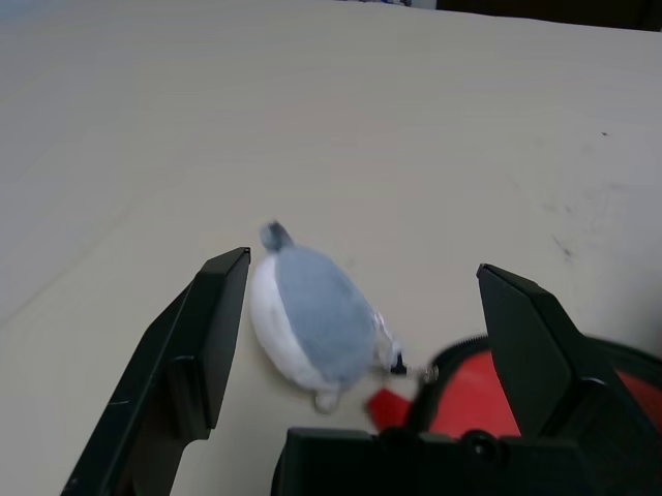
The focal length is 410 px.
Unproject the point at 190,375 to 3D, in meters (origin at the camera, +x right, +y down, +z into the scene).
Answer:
(-0.028, 0.025, 0.080)

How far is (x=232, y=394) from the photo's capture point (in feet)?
0.87

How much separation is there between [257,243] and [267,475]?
17.7 cm

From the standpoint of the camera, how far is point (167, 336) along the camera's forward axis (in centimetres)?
8.3

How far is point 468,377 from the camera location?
0.822 feet

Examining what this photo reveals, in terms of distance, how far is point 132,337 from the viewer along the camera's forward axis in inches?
11.51

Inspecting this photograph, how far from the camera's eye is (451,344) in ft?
0.89

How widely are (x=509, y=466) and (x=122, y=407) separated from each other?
2.41 inches

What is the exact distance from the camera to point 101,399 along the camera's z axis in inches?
10.35

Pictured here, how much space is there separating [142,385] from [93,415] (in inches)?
9.15

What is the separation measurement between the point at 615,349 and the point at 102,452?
291 millimetres

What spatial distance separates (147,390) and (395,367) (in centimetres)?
20.5

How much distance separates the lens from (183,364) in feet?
0.26

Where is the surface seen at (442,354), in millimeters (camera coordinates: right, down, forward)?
(73, 68, 268)

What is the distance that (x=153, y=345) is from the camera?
0.08m

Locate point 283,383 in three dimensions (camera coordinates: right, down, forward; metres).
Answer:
(-0.031, 0.087, 0.268)

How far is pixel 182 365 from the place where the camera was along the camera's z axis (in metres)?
0.08
